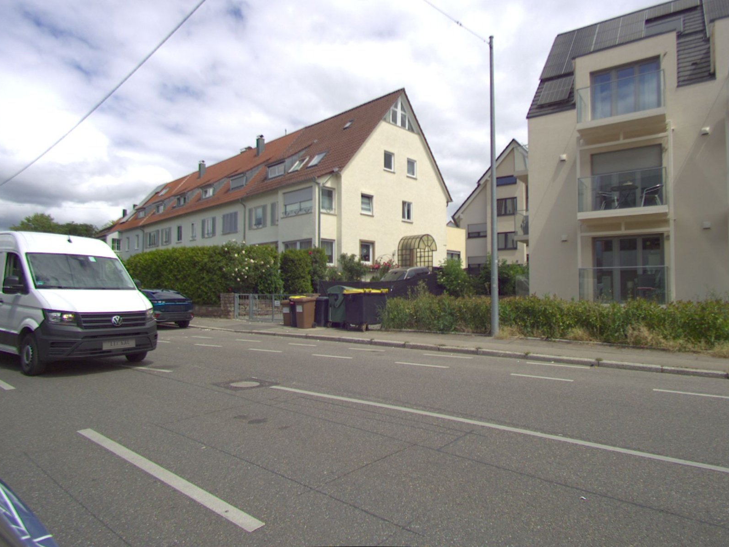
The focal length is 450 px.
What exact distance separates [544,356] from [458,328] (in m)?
3.90

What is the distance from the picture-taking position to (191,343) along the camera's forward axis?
1273 centimetres

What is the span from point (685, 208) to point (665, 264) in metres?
1.72

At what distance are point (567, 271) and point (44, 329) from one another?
14.7m

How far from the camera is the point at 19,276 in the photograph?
8.22 metres

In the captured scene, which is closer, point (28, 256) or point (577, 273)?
point (28, 256)

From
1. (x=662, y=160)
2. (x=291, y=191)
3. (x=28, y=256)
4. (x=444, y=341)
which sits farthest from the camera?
(x=291, y=191)

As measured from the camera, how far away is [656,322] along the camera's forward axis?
10476 mm

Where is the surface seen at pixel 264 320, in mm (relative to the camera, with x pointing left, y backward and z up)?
(4079, -18536, -1844)

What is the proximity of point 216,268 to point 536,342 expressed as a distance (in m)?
14.4

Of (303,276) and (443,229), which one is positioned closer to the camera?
(303,276)

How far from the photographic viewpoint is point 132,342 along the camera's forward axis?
29.0ft

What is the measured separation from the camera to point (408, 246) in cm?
3024

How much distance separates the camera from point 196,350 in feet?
35.6

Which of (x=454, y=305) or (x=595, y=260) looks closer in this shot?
(x=454, y=305)

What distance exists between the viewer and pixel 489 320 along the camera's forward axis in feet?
41.4

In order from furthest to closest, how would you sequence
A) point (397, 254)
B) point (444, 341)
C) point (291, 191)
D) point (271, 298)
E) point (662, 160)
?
point (397, 254), point (291, 191), point (271, 298), point (662, 160), point (444, 341)

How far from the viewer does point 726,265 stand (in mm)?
13088

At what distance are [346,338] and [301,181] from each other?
572 inches

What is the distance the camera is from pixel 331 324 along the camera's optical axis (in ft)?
51.9

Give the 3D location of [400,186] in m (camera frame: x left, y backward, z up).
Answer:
(-2.35, -29.81, 5.57)

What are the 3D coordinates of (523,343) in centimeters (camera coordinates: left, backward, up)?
(-396, -1132, -169)

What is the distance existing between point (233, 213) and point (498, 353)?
92.3ft
